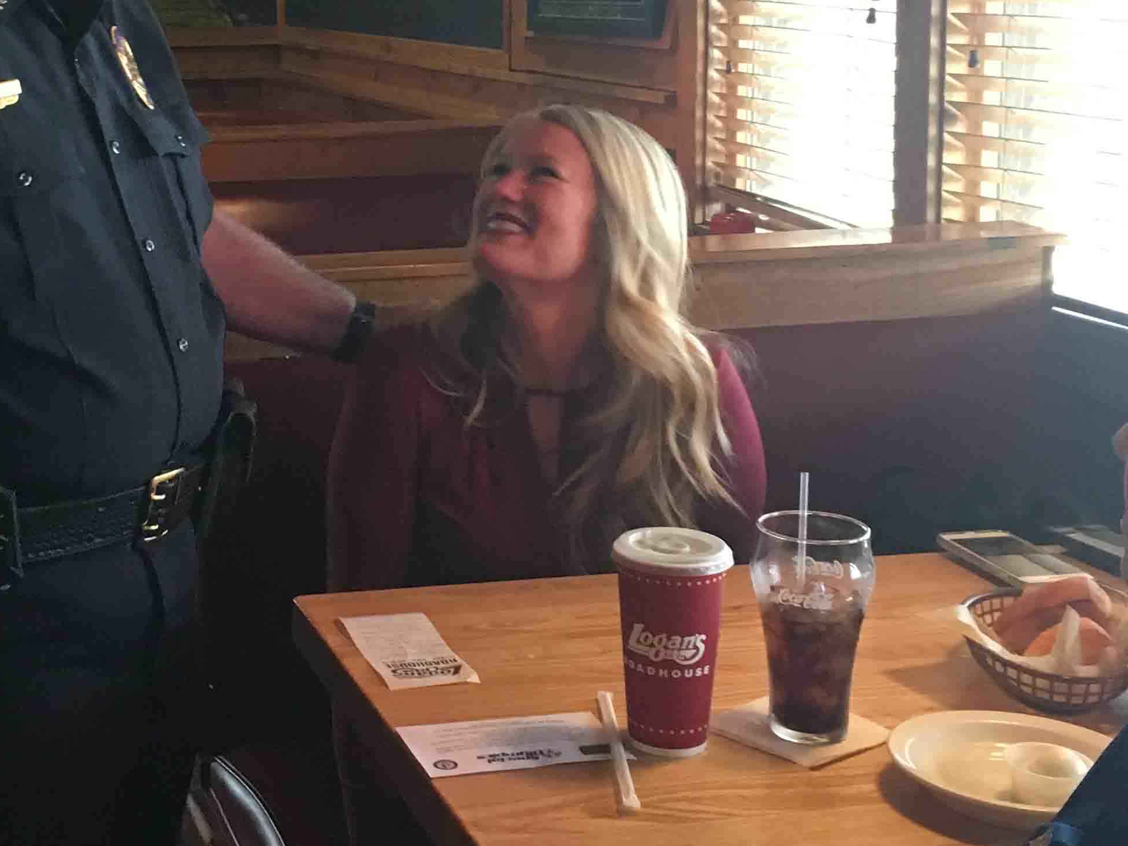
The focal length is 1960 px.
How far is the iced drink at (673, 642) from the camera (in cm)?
156.4
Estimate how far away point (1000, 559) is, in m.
1.976
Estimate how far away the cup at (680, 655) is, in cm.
156.4
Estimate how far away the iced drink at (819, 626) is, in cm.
158.8
